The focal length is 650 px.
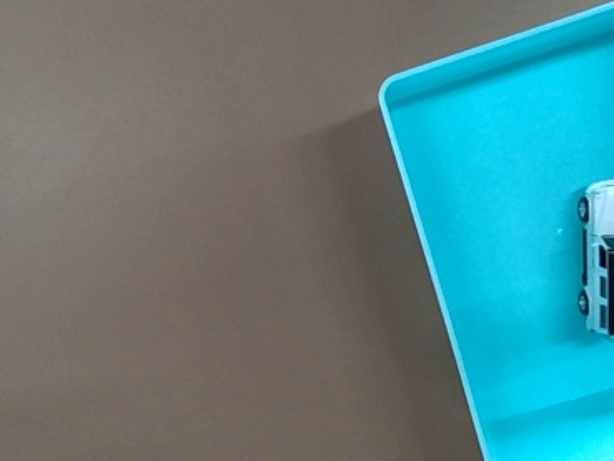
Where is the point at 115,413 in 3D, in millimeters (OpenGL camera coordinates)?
(-178, -171, -594)

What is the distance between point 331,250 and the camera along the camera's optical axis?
0.563m

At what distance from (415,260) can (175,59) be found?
0.265m

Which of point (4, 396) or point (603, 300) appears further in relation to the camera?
point (4, 396)

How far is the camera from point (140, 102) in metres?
0.559

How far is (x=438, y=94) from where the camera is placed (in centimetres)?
54.1

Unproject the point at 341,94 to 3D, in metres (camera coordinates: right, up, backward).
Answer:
(0.030, 0.113, -0.547)

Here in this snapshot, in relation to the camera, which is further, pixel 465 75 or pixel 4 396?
pixel 4 396

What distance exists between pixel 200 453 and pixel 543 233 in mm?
370

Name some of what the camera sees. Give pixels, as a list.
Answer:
- bin [426,248]

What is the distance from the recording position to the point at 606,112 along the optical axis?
537 mm

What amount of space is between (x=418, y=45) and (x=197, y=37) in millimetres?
184

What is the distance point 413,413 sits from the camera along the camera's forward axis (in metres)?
0.576

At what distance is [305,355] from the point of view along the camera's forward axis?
0.576 meters

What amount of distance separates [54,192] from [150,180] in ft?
0.286

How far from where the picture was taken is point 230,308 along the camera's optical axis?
57.5 centimetres

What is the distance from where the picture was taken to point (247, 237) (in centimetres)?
56.7

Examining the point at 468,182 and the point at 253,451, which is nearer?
the point at 468,182
